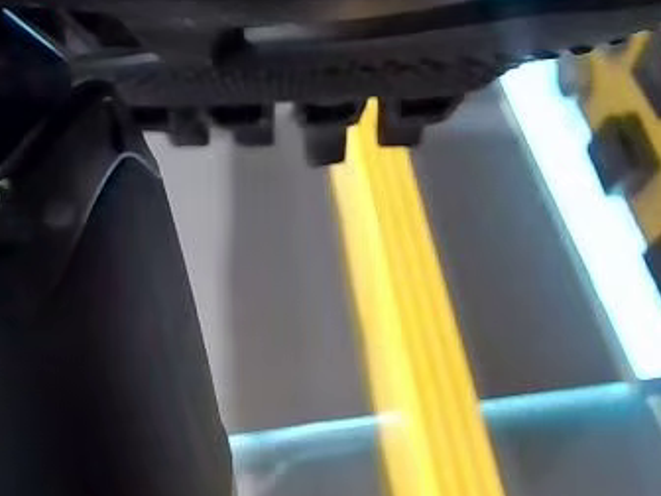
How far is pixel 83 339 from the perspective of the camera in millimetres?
59

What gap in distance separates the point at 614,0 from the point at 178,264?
61mm

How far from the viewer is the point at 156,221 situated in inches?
3.04

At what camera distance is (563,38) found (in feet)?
0.247

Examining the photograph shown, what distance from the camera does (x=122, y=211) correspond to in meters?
0.068

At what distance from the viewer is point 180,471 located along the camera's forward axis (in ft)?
0.248

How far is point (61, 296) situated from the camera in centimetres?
5.7

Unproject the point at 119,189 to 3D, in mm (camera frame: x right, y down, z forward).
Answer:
(-25, -7, 68)

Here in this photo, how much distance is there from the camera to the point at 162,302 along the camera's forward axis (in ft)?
0.246

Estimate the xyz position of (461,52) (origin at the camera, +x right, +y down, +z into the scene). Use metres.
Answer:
(0.016, -0.024, 0.076)

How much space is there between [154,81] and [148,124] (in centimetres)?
2.1

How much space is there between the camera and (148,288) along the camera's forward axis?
71 millimetres

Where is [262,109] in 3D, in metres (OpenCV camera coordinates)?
(-0.011, -0.022, 0.092)

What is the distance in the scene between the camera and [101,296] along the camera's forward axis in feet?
0.204
